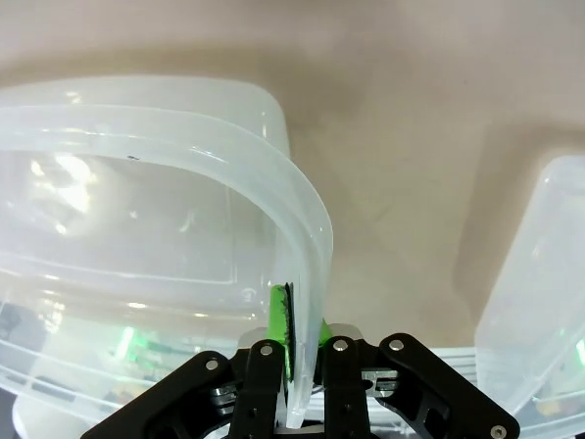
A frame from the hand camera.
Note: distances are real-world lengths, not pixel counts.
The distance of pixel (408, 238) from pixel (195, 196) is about 0.125 metres.
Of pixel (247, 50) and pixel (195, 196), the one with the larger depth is pixel (195, 196).
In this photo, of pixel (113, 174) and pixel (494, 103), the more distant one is pixel (113, 174).
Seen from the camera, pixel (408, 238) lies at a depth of 0.202 metres.
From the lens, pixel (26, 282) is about 0.251 metres away.
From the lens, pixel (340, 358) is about 0.109 metres away.
